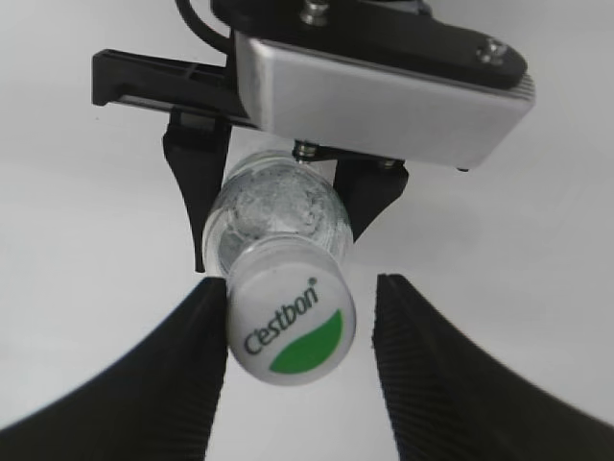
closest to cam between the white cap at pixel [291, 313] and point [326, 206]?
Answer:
white cap at pixel [291, 313]
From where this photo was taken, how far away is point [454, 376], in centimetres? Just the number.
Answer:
7.5
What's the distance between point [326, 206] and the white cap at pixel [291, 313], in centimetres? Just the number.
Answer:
6.8
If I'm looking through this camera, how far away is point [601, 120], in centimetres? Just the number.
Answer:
28.9
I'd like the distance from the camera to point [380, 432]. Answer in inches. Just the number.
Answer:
12.3
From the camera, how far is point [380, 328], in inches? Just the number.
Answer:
4.6
